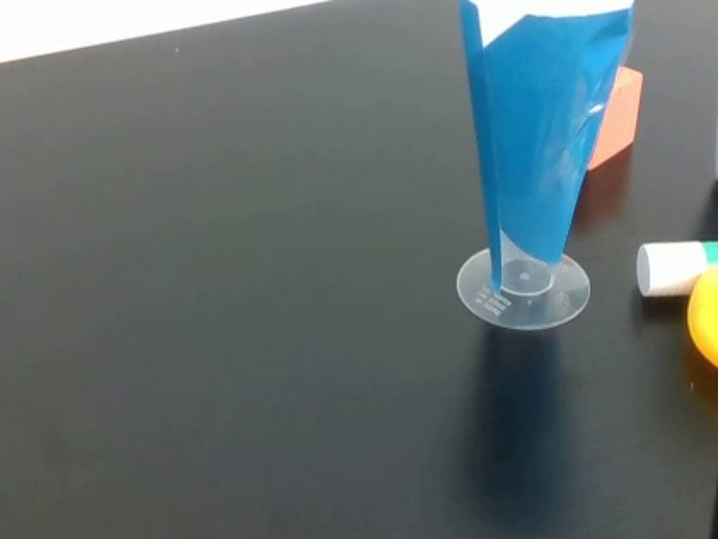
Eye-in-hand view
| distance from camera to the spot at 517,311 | 393 millimeters |
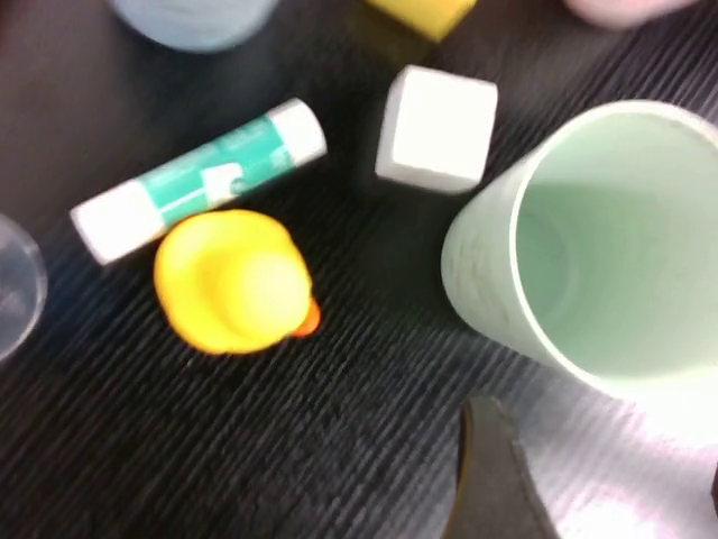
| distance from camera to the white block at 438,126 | 230 millimeters |
